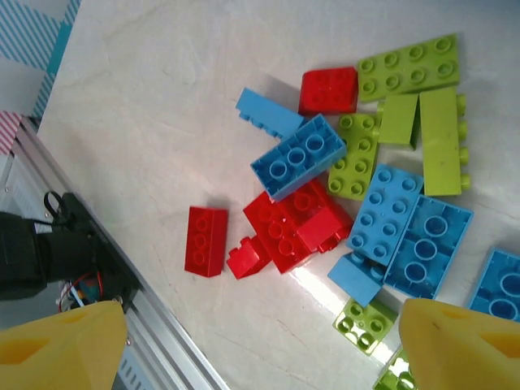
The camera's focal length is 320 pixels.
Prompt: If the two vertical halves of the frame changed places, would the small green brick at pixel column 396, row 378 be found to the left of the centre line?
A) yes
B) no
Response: A

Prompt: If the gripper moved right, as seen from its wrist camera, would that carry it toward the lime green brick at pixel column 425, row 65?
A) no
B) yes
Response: B

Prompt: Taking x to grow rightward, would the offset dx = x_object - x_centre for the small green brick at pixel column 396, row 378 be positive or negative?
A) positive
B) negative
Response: A

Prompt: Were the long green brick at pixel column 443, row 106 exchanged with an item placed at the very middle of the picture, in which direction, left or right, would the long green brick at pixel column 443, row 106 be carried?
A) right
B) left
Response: B

